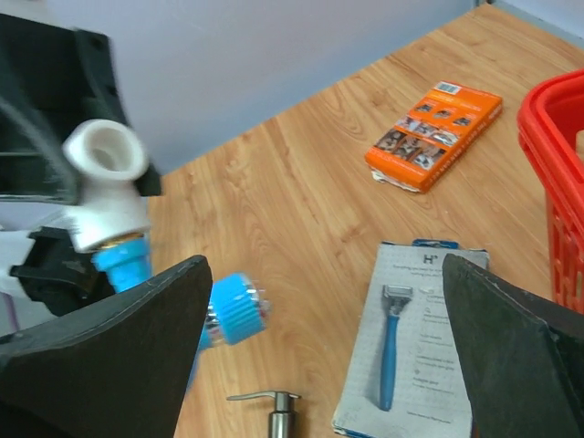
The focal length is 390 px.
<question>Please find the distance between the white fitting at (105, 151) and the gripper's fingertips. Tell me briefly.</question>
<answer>The distance separating the white fitting at (105, 151) from the fingertips is 13.1 centimeters.</answer>
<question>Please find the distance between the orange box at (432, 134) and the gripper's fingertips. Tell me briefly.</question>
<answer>The distance separating the orange box at (432, 134) from the fingertips is 41.7 centimeters.</answer>
